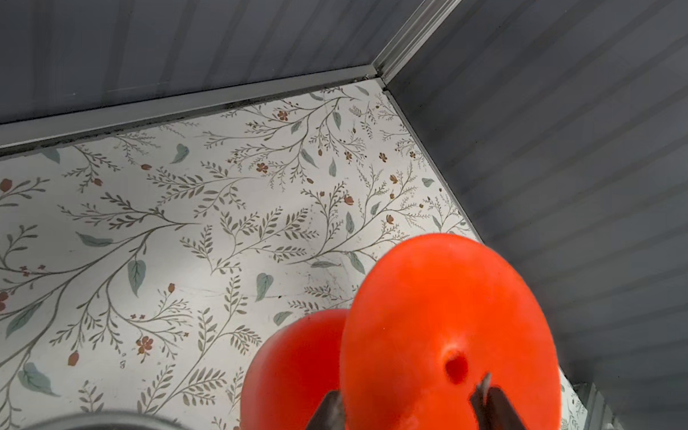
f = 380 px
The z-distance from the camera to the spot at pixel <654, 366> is 0.61 m.
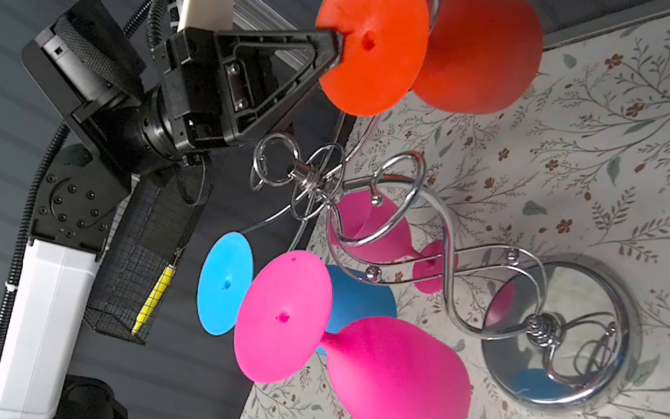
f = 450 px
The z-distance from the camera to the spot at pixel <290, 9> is 0.86 m.
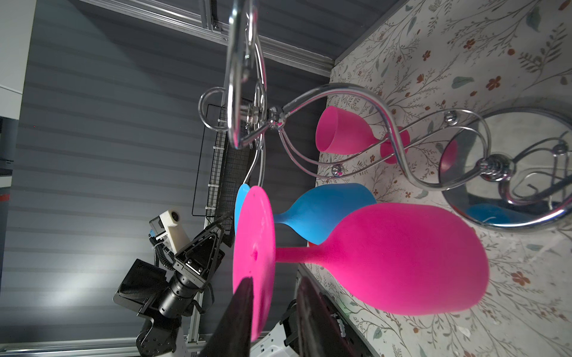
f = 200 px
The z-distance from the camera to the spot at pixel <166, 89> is 0.67 m.
